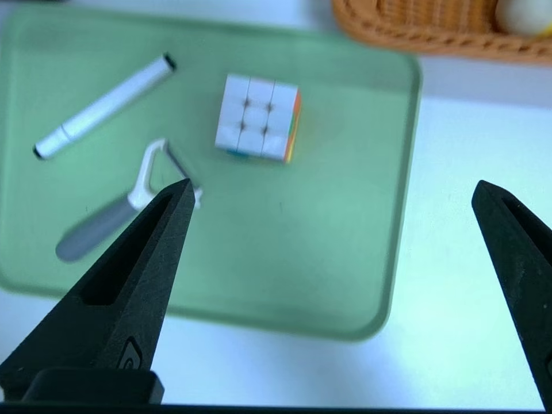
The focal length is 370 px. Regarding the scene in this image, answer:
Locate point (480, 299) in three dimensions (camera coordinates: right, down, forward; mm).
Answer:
(186, 84, 326)

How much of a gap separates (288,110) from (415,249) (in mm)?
168

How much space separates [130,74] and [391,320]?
0.330 meters

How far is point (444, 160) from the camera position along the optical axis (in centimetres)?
32.6

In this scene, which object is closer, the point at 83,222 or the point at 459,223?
the point at 459,223

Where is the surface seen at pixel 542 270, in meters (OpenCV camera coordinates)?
(0.059, 0.014, 0.078)

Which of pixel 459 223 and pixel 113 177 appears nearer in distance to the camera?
pixel 459 223

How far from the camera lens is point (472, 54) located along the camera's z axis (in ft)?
0.816

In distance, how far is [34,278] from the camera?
0.371 meters

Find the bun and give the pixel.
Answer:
[532,14]

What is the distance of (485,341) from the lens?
1.070ft

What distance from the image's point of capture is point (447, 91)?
32.4 centimetres

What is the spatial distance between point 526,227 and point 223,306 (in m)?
0.295

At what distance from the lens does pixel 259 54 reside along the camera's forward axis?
339 millimetres

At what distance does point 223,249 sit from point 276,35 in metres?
0.200

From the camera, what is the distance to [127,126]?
0.354 meters

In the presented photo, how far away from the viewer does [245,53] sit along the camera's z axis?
340 mm

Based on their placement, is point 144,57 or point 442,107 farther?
point 144,57
